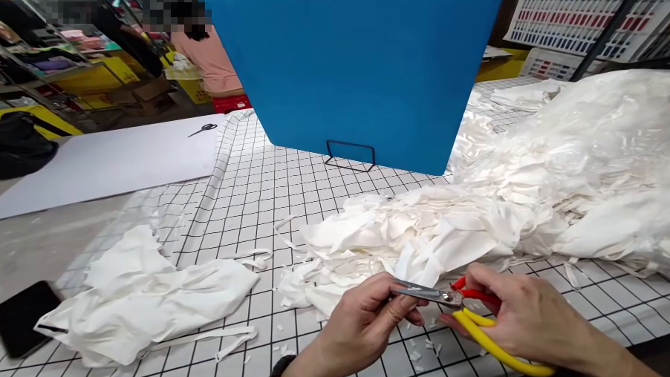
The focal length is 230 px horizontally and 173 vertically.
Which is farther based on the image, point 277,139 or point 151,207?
point 277,139

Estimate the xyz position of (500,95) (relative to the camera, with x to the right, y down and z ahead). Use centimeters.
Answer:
(68.3, -51.2, 85.3)

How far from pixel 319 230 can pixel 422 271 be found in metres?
0.231

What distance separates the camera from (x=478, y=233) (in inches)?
15.38

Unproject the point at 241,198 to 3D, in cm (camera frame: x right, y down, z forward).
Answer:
(-24.2, 3.4, 65.9)

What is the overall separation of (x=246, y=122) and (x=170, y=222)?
0.598 m

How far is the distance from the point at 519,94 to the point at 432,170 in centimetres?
66.3

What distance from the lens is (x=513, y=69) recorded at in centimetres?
135.3

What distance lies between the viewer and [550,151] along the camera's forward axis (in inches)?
19.18

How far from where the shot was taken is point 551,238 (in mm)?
395

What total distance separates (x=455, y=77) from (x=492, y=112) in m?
0.638

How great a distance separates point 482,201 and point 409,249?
23.0 centimetres

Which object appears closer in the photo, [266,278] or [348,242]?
[348,242]

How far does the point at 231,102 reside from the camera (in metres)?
2.010

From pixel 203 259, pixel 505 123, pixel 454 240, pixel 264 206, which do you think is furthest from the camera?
pixel 505 123

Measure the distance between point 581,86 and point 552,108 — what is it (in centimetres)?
12.2

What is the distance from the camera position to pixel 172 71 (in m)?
2.055

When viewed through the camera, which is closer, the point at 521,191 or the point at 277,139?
the point at 521,191

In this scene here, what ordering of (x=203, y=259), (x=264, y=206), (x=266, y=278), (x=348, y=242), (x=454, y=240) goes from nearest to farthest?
(x=454, y=240), (x=348, y=242), (x=266, y=278), (x=203, y=259), (x=264, y=206)

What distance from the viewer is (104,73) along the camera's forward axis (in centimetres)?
273.7

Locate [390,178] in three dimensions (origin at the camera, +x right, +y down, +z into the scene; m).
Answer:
(0.156, -0.039, 0.635)

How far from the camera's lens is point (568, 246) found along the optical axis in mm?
384

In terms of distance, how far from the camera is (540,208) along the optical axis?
437 millimetres
